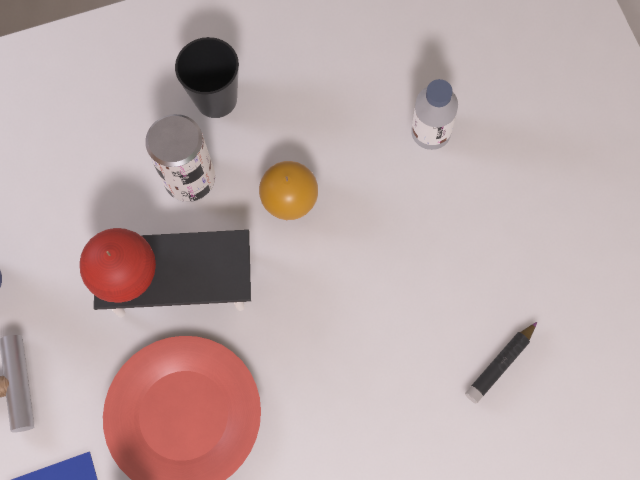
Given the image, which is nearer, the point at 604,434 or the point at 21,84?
the point at 604,434

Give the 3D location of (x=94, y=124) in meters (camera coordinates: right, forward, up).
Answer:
(-0.292, 1.236, 0.149)

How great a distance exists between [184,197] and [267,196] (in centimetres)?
11.2

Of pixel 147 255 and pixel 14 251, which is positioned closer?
pixel 147 255

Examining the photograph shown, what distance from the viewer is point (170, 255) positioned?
111.3 centimetres

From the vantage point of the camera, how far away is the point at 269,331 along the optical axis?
114.5 cm

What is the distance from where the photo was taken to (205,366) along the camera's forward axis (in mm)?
1126

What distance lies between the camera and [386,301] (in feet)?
3.784

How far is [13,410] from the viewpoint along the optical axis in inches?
43.19

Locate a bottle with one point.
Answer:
(434,115)

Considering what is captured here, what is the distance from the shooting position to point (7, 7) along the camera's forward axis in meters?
2.306

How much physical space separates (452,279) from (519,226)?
0.109 m

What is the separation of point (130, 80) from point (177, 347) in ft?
1.209

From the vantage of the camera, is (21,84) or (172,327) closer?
(172,327)

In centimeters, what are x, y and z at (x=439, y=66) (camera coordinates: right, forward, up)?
(15.6, 125.0, 22.7)

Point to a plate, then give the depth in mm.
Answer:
[182, 412], 1114 mm

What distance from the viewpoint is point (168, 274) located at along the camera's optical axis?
3.629ft

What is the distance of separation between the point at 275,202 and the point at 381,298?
0.566ft

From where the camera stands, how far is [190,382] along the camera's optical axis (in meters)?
1.124
